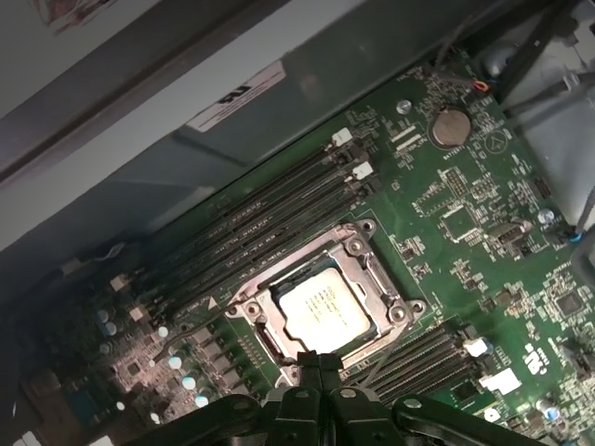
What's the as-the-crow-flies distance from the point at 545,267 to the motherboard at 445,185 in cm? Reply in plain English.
About 8 cm apart.
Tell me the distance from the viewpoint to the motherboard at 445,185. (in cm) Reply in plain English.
It's about 21 cm away.
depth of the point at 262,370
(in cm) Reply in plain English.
23 cm, roughly.
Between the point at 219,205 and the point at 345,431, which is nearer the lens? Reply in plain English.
It's the point at 345,431.
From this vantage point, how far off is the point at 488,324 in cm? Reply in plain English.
It's 22 cm away.
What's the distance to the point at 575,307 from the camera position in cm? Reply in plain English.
Estimated at 21 cm.
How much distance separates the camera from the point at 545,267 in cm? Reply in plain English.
It's roughly 21 cm from the lens.
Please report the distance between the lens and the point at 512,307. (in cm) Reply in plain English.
Looks like 21 cm.
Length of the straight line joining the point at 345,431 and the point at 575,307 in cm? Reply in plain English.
19 cm or so.
